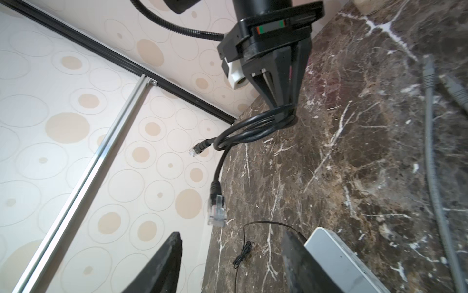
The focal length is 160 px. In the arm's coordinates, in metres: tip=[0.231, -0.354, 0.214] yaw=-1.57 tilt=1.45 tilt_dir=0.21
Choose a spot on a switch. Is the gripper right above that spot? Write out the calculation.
Switch: pixel (336, 255)
Going straight down, the gripper lands at: (405, 283)
Offset right in the picture ≈ -0.045 m
Offset up in the picture ≈ 0.032 m
Picture right, in the arm's axes = (cos(yaw), sin(yaw)) = (cos(-1.57), sin(-1.57)) = (0.001, -1.000)
Picture up, in the arm's axes = (-sin(yaw), cos(yaw)) = (1.000, 0.001)
Move = offset right · picture right + offset up · picture up = -0.045 · (0.001, -1.000) + 0.032 · (1.000, 0.001) = (0.032, 0.045) m
New position = tip + move = (0.231, -0.354) + (0.032, 0.045) = (0.263, -0.309) m
Length of the move = √(0.032² + 0.045²) = 0.055 m
Lined up (within 0.02 m)? 0.055 ≥ 0.02, so no
